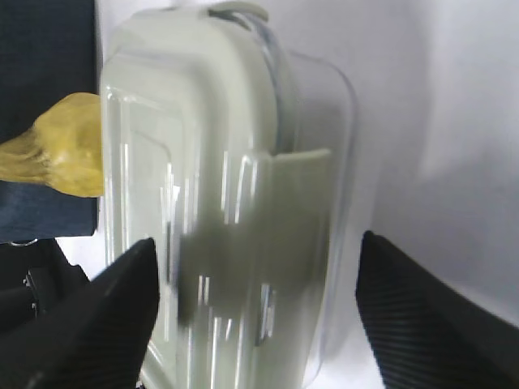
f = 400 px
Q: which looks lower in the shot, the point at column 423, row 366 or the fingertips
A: The point at column 423, row 366
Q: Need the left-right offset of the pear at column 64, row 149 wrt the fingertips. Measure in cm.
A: 12 centimeters left
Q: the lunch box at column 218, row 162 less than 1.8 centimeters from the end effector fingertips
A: No
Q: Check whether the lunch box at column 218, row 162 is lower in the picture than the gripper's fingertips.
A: No
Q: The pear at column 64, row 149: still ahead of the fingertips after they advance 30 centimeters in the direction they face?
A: No
